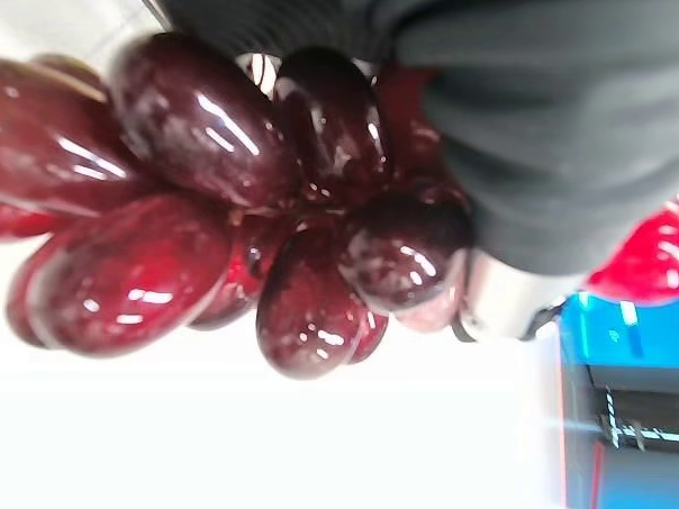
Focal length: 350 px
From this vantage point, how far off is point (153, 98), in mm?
77 mm.

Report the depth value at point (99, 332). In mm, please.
73 mm.

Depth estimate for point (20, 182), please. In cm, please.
7.5 cm.

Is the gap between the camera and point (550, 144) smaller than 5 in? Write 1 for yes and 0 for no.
1

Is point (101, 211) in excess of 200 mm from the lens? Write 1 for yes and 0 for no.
0

